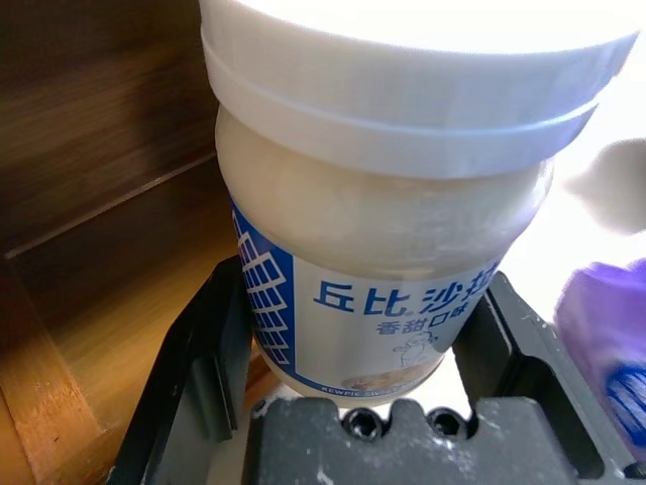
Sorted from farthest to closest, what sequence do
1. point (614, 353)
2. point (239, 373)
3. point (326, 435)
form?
1. point (614, 353)
2. point (239, 373)
3. point (326, 435)

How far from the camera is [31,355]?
15.4 centimetres

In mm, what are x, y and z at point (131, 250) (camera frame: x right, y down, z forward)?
(-94, 3, 196)

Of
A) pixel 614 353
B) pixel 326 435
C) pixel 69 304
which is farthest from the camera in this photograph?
pixel 69 304

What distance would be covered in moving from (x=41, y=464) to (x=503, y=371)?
0.14 m

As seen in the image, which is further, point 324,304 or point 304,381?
point 304,381

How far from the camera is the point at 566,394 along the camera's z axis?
6.3 centimetres

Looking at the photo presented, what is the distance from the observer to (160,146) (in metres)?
0.24

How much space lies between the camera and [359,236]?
55 millimetres

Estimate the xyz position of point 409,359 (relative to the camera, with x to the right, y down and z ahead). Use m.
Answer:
(0.018, 0.023, 0.080)

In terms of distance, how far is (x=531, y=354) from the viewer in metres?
0.07

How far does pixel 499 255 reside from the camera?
0.06m

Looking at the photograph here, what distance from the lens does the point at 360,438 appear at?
5.8 cm

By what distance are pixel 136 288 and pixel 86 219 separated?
6.7 cm

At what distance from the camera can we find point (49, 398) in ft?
0.46

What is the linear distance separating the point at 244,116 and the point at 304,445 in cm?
4.6

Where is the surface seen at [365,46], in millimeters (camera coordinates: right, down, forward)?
(5, -22, 44)

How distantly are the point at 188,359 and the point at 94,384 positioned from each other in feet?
0.33

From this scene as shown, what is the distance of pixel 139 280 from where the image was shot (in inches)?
7.20

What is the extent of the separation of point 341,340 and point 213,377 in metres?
0.02

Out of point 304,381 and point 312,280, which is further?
point 304,381

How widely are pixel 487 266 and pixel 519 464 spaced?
0.092 feet

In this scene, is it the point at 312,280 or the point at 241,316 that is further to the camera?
the point at 241,316
